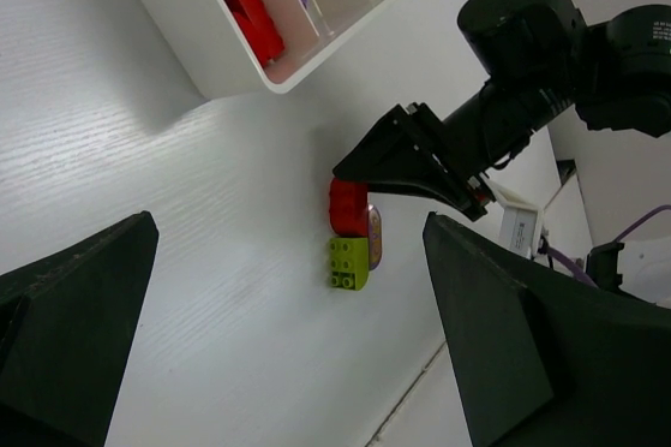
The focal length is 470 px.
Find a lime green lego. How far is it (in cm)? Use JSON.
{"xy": [348, 252], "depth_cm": 43.1}
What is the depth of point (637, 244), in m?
0.57
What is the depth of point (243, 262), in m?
0.38
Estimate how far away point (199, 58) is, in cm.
33.0
